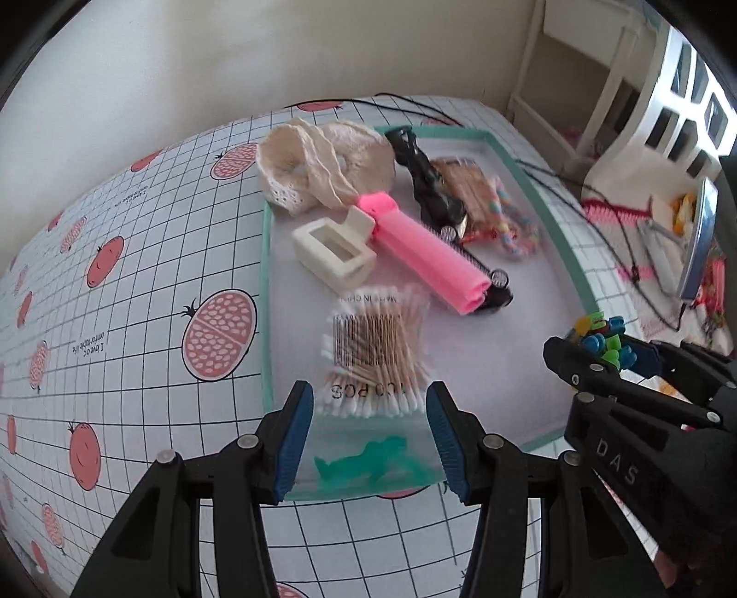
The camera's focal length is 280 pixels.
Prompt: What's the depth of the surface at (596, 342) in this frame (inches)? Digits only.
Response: 4.3

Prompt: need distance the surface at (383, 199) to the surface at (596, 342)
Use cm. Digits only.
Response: 16.2

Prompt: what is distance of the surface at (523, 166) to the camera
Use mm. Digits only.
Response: 265

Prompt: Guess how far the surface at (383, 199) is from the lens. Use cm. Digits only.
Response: 18.7

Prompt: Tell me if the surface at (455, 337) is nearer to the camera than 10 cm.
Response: no

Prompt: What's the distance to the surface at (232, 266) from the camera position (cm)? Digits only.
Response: 20.8

